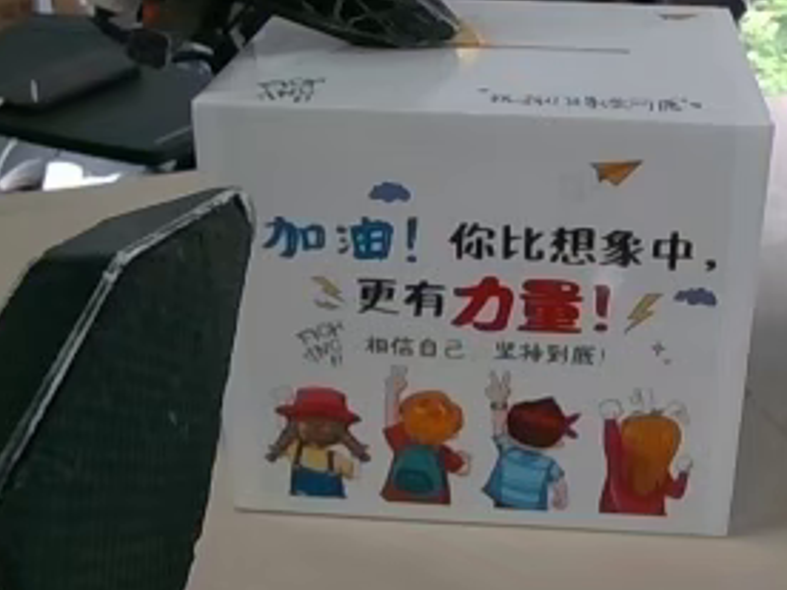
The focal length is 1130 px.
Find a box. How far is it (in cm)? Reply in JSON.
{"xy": [494, 317], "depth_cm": 33.7}
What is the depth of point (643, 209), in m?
0.324
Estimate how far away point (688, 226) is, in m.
0.325
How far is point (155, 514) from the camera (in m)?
0.077
